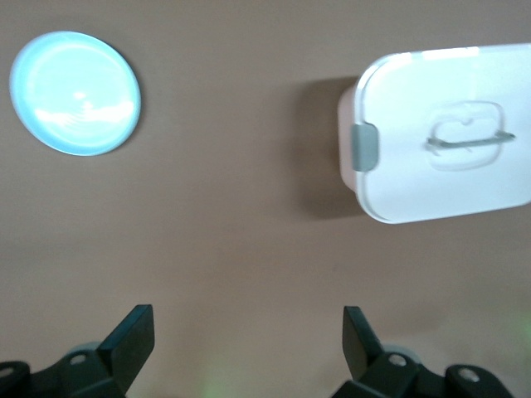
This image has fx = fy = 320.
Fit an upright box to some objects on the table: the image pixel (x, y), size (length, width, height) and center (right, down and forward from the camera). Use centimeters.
light blue plate: [74, 92]; [18.4, 18.1, 1.6]; [-29.7, -16.4, 51.3] cm

